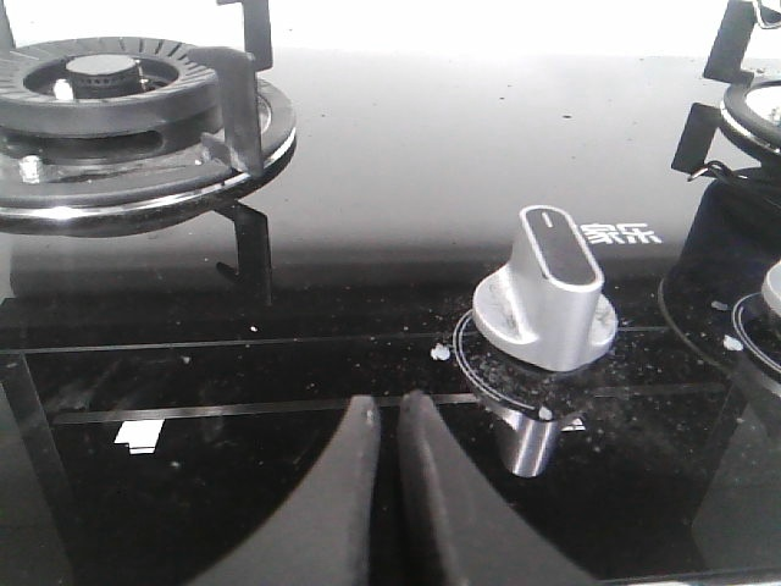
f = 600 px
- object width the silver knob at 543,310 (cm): 3.8
